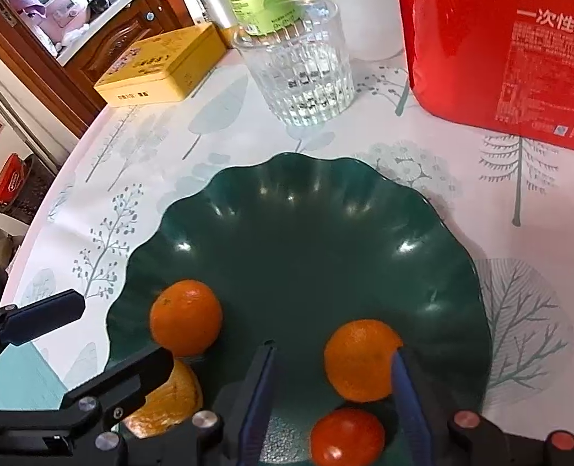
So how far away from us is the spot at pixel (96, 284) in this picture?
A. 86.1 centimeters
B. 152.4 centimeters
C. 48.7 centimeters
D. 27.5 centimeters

D

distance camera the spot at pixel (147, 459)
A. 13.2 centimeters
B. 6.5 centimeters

B

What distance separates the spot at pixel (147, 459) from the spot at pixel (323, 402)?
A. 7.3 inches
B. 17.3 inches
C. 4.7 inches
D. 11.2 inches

C

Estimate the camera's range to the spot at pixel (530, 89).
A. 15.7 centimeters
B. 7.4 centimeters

A

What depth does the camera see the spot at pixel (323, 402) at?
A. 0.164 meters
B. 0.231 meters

A

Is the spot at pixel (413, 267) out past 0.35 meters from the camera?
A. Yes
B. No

B

